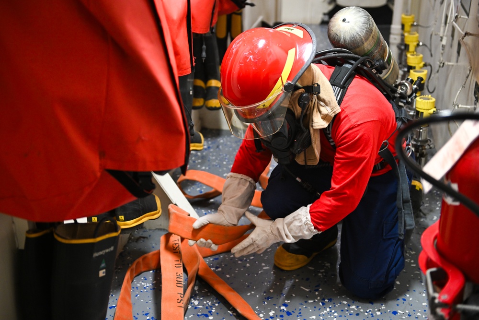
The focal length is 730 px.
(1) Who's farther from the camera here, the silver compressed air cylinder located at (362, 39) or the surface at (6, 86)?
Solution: the silver compressed air cylinder located at (362, 39)
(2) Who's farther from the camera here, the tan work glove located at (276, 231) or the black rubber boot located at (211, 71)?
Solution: the black rubber boot
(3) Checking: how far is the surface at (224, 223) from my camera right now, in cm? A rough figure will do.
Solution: 244 centimetres
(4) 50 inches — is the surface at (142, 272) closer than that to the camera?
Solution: no
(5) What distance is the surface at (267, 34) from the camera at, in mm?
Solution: 2157 millimetres
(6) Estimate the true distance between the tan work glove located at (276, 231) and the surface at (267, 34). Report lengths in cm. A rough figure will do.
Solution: 63 centimetres
